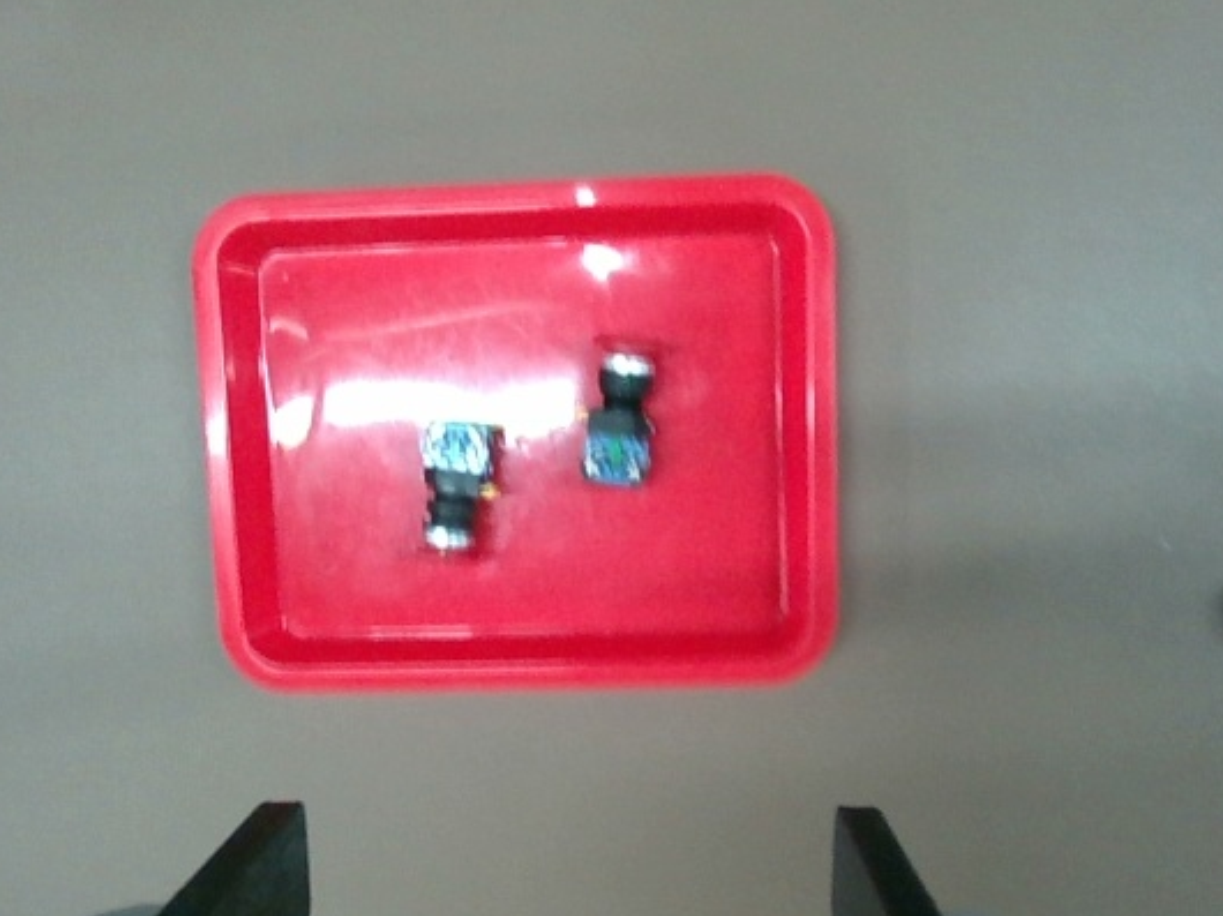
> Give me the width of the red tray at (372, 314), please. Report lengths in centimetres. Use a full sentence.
The true width of the red tray at (372, 314) is 33.3 centimetres.
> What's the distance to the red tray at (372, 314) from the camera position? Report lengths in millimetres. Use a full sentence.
From the lens, the red tray at (372, 314) is about 493 millimetres away.
